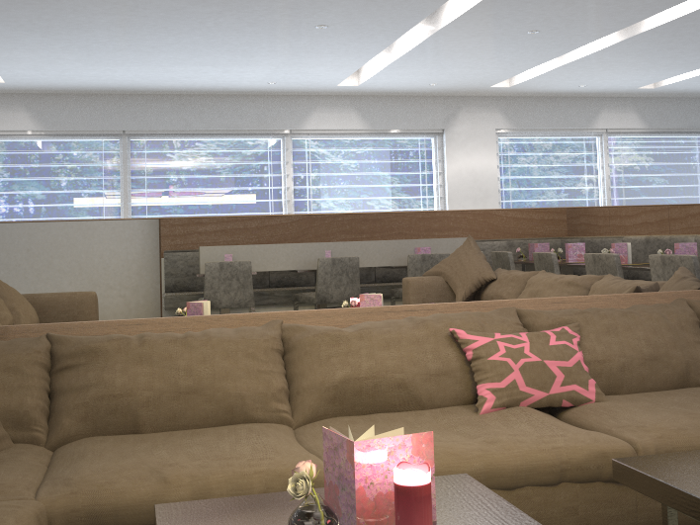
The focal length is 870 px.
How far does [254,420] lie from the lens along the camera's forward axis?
2.55 metres

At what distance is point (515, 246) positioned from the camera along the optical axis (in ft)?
10.3

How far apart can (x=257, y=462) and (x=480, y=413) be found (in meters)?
0.75

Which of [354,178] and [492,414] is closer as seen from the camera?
[492,414]

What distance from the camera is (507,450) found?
2245 millimetres

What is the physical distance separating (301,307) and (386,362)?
0.43 metres

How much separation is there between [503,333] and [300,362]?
636mm

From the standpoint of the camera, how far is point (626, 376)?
111 inches

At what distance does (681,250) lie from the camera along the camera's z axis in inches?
130

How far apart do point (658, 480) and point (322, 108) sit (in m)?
8.04

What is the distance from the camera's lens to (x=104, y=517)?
197cm

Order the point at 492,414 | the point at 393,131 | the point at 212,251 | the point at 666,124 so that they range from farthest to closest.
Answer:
the point at 666,124
the point at 393,131
the point at 212,251
the point at 492,414

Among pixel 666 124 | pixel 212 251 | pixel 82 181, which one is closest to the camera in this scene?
pixel 212 251

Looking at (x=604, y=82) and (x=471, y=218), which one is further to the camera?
(x=604, y=82)

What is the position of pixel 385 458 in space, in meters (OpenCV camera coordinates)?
(0.06, 0.34, 1.58)

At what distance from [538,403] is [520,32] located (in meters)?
4.78

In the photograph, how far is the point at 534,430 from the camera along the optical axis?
2390mm

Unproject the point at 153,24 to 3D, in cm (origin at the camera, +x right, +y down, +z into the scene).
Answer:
(-141, -171, 614)

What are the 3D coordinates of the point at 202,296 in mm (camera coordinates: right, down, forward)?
(-481, 108, 2860)

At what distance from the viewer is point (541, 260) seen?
3.15m

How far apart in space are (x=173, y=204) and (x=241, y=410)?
705 cm

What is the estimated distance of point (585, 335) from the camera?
9.39ft

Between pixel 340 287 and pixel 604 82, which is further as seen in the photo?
pixel 604 82
